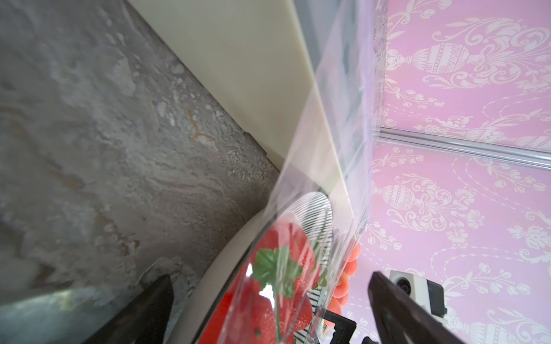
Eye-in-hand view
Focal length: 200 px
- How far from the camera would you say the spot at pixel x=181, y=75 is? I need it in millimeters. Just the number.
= 83
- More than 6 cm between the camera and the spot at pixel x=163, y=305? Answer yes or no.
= Yes.
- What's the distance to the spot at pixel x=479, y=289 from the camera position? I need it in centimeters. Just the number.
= 55.8
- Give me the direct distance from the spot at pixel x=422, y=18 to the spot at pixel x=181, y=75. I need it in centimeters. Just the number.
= 49.7
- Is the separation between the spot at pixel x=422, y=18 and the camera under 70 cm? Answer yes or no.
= Yes.
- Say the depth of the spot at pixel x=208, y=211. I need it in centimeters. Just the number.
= 11.4
